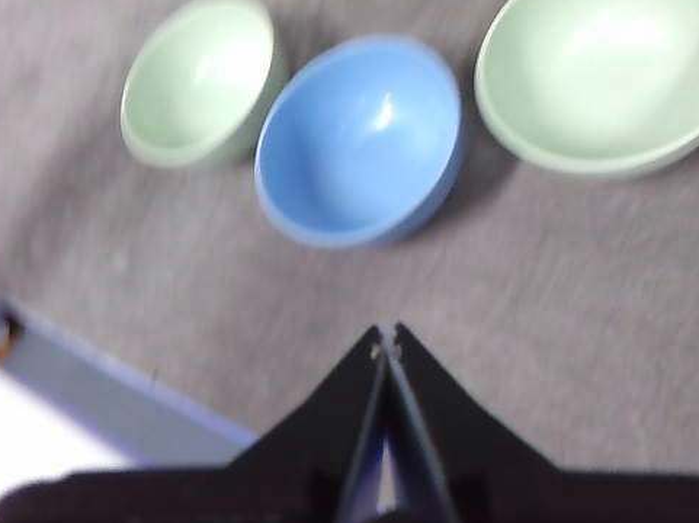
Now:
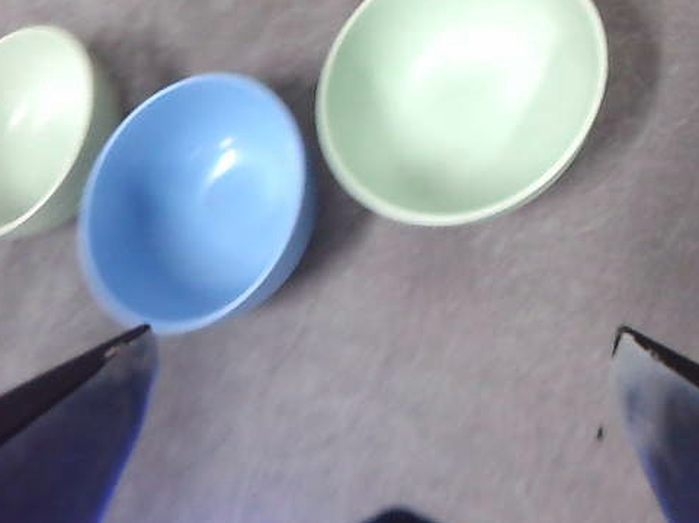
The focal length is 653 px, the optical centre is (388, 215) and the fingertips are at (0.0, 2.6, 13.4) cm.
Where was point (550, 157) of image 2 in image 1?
[694, 121]
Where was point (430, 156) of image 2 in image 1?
[577, 118]
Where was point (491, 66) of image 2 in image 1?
[638, 50]
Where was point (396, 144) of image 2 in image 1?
[544, 106]
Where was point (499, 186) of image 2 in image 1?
[641, 148]
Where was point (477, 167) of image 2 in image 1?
[618, 134]
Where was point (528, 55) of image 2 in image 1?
[674, 43]
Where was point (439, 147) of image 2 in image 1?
[583, 114]
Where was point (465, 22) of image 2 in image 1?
[616, 10]
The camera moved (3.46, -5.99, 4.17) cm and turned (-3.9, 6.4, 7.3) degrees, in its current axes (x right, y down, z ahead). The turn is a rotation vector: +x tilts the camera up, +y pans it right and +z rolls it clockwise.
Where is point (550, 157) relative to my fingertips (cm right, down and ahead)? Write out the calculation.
In image 1: (694, 121)
Lens distortion: small
Corrected for the turn = (694, 121) rotated by (3.9, -6.4, -7.3) degrees = (596, 48)
Disparity in y = 48 - 157 = -109 px
Pixels from centre = 48 - 215 = -167 px
Depth = (focal length · move down - pixels from centre · move ahead) / disparity = (653 · (-5.99) - (-167) · 4.17) / (-109) = (-3911.47 - (-696.39)) / (-109) = -3215.08 / (-109) = 29.5 cm
Right of the camera = (x - centre x) · depth / focal length = (550 - 388) · 29.5 / 653 = 7.3 cm
Down from the camera = (y - centre y) · depth / focal length = (157 - 215) · 29.5 / 653 = -2.6 cm
Offset = (right, down, depth) - fingertips = (7.3, -2.6, 29.5) - (0.0, 2.6, 13.4) = (7.3, -5.2, 16.1) cm
Would closing now pinch that exact spot? no
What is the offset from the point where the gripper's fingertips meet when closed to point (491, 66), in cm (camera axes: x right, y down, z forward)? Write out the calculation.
In image 1: (638, 50)
Lens distortion: small
Corrected for the turn = (638, 50) rotated by (3.9, -6.4, -7.3) degrees = (537, -17)
Disparity in y = -17 - 66 = -83 px
Pixels from centre = -17 - 215 = -232 px
Depth = (focal length · move down - pixels from centre · move ahead) / disparity = (653 · (-5.99) - (-232) · 4.17) / (-83) = (-3911.47 - (-967.44)) / (-83) = -2944.03 / (-83) = 35.5 cm
Right of the camera = (x - centre x) · depth / focal length = (491 - 388) · 35.5 / 653 = 5.6 cm
Down from the camera = (y - centre y) · depth / focal length = (66 - 215) · 35.5 / 653 = -8.1 cm
Offset = (right, down, depth) - fingertips = (5.6, -8.1, 35.5) - (0.0, 2.6, 13.4) = (5.6, -10.7, 22.1) cm
Would closing now pinch that exact spot? no
